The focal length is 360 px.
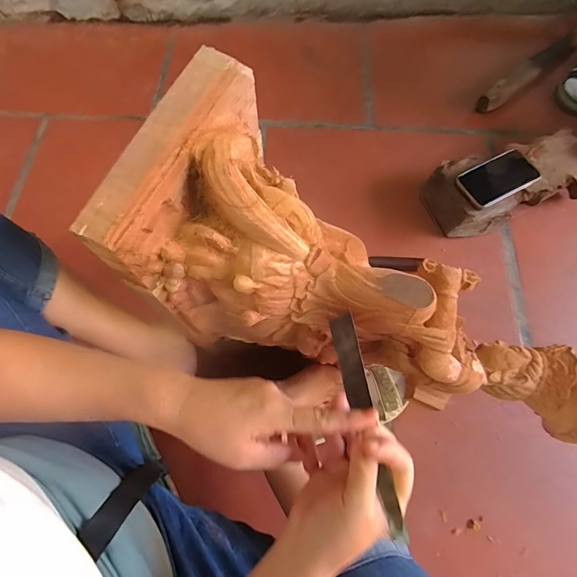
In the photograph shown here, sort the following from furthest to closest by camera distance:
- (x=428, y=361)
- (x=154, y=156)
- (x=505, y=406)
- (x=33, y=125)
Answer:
(x=33, y=125) → (x=505, y=406) → (x=428, y=361) → (x=154, y=156)

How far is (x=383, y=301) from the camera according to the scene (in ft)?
1.13

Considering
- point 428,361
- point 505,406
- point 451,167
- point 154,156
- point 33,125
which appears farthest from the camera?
point 33,125

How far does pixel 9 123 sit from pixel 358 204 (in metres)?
0.83

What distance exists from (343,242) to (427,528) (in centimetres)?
44.7

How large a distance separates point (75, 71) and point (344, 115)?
0.78 metres

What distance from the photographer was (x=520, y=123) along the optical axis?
839mm

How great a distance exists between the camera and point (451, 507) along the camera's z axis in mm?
554

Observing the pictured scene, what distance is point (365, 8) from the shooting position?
93.4cm

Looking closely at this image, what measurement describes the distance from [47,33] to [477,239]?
1188 millimetres

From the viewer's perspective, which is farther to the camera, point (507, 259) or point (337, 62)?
point (337, 62)

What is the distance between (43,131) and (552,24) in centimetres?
127.5

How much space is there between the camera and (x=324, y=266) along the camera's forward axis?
1.170 ft

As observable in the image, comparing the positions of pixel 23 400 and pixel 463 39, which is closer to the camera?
pixel 23 400

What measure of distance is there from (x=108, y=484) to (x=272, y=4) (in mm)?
1102

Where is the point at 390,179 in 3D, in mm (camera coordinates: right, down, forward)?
(219, -235, 774)

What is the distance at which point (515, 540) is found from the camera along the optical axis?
0.53 metres

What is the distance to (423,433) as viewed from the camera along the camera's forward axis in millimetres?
585

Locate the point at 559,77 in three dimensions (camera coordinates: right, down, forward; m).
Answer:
(0.644, -0.502, 0.856)

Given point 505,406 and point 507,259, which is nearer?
point 505,406

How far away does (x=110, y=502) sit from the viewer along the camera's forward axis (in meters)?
0.32

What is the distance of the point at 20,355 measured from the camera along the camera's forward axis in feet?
0.97

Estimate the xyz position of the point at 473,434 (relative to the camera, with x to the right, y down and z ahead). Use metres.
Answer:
(0.297, 0.235, 0.579)
